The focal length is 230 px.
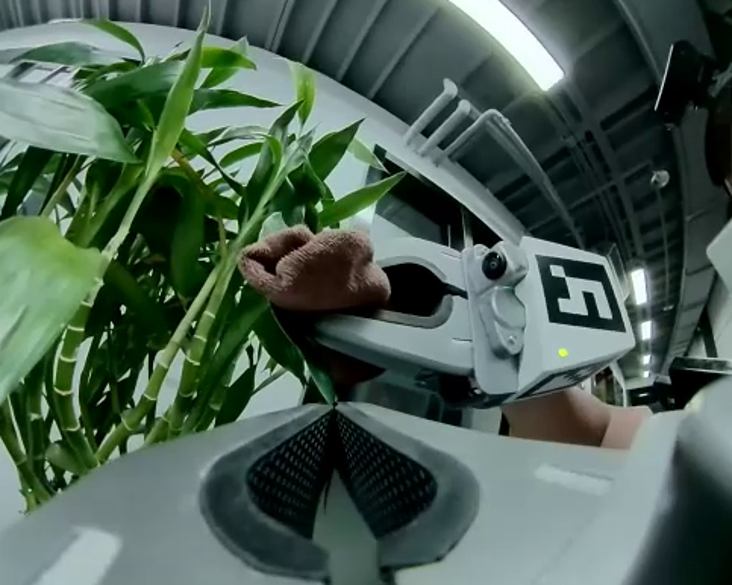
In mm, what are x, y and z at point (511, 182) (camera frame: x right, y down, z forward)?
(1393, -1020, 1897)

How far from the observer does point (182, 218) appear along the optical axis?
0.18 meters

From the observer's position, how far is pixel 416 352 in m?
0.12

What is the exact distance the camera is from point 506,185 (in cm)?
193.7

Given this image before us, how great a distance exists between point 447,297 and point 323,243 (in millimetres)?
90

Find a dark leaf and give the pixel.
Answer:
(290, 350)

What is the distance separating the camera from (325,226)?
0.34m

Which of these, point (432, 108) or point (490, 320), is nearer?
point (490, 320)

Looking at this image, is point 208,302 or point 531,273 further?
point 208,302

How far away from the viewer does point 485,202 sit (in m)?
1.85

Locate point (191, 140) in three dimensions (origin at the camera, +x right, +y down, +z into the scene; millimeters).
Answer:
(-191, -176, 185)

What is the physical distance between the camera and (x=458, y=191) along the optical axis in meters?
1.62

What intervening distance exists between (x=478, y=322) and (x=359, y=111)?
177.6 centimetres

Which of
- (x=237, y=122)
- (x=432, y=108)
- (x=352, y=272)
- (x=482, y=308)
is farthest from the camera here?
(x=432, y=108)

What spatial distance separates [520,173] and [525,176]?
60 mm

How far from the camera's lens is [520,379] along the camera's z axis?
0.12m

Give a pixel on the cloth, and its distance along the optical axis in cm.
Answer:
[311,265], 9.4 cm

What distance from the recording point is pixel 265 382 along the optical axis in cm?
42.5

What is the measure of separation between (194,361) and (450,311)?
0.21m
